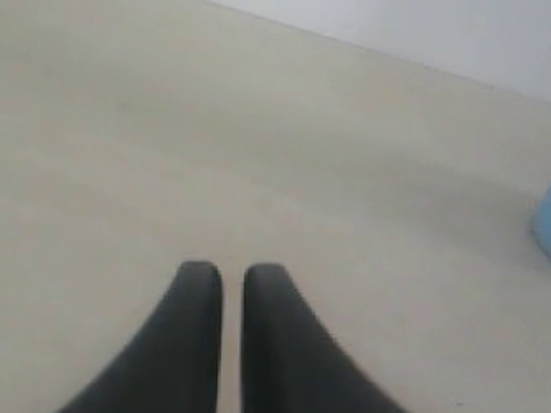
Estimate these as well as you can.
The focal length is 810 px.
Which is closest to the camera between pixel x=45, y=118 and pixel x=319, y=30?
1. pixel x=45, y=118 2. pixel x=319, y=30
1. pixel x=45, y=118
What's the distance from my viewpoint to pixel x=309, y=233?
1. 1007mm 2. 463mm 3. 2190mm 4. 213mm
2. 463mm
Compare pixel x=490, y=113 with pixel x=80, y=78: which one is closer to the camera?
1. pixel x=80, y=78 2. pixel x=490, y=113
1. pixel x=80, y=78
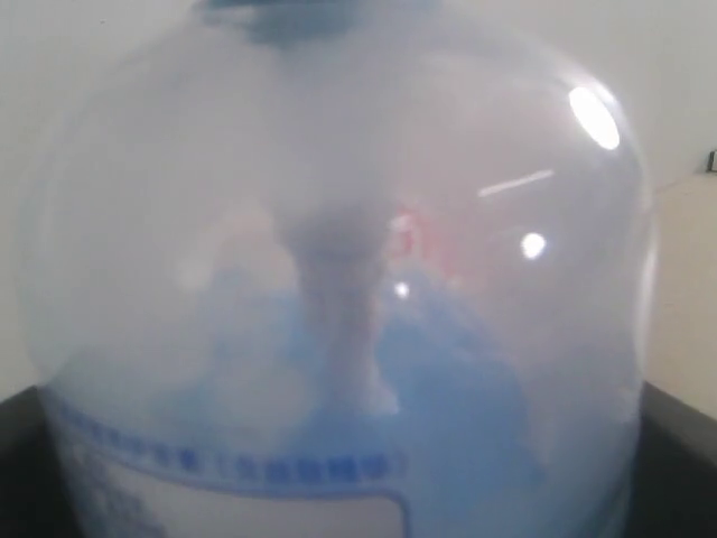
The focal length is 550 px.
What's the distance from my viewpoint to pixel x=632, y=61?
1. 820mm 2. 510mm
2. 510mm
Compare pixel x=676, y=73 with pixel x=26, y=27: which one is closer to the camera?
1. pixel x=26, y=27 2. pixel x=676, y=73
1. pixel x=26, y=27
